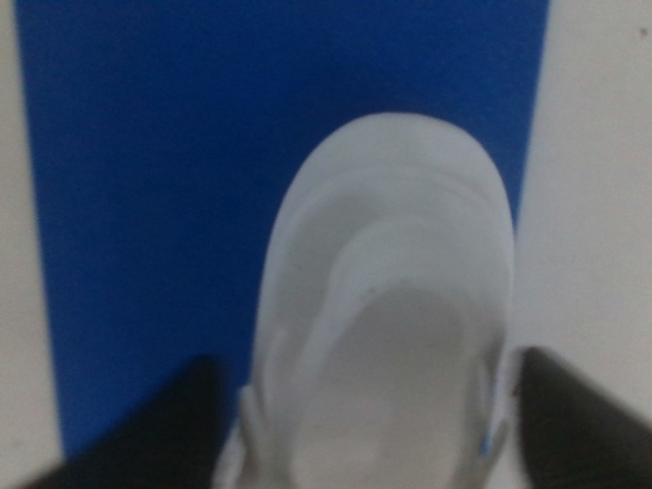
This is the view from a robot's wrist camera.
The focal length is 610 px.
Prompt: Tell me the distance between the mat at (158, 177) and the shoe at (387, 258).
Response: around 4.5 centimetres

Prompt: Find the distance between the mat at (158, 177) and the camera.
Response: around 11.5 centimetres

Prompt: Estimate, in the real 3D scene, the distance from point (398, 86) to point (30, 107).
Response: around 6.5 centimetres

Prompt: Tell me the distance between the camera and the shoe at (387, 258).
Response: around 11.4 centimetres

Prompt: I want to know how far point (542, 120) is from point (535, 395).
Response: around 4.8 centimetres

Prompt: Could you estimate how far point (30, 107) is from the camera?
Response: around 11.2 centimetres

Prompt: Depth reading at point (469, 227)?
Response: around 11.5 centimetres

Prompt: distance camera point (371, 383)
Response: around 11.6 centimetres

